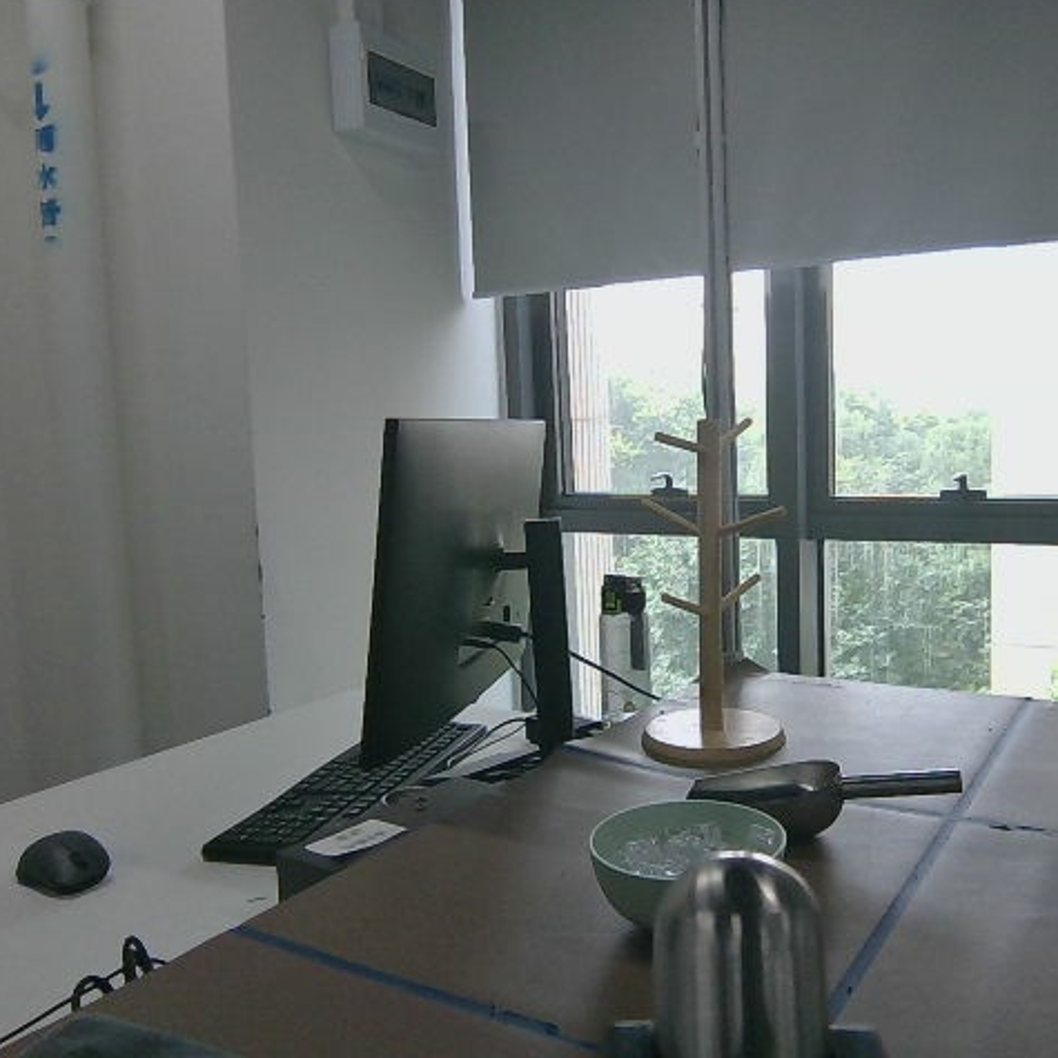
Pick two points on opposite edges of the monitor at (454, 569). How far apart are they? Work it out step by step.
True size ≈ 31.7 cm
Opposite edges: (442, 726), (466, 419)
Size in the image = sqrt((466 - 442)^2 + (726 - 419)^2) = 308 px
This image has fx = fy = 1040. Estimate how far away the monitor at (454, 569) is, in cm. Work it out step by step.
Depth = focal length * true size / size in the image = 1040 * 31.7 / 308 = 107.0 cm
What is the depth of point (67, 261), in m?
2.303
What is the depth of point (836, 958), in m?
0.650
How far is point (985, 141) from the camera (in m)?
2.387
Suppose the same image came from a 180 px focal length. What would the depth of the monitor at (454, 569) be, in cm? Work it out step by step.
Depth = focal length * true size / size in the image = 180 * 31.7 / 308 = 18.5 cm
